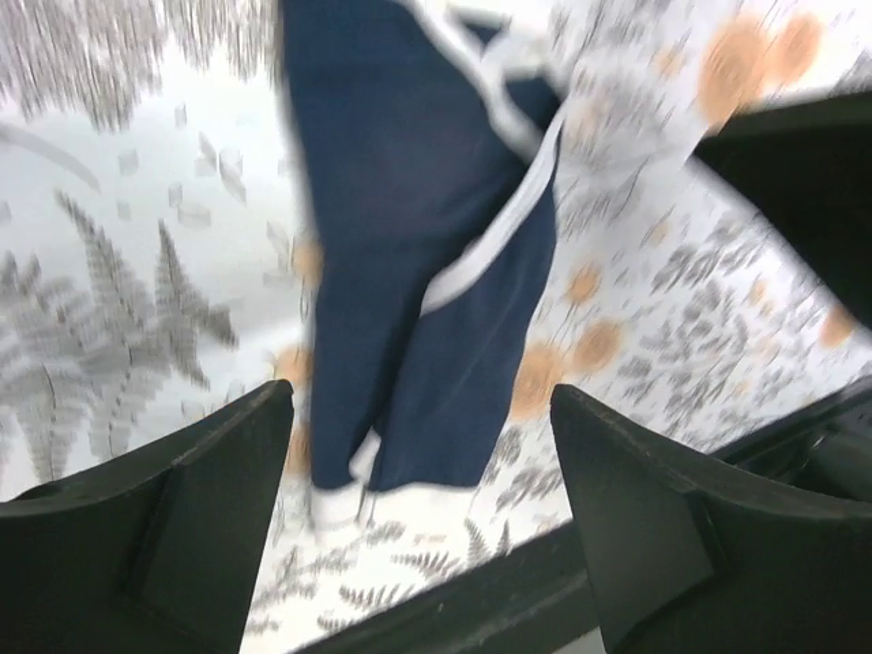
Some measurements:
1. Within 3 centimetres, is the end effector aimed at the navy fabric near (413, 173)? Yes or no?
yes
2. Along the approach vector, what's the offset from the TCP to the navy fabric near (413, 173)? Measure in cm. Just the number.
8.7
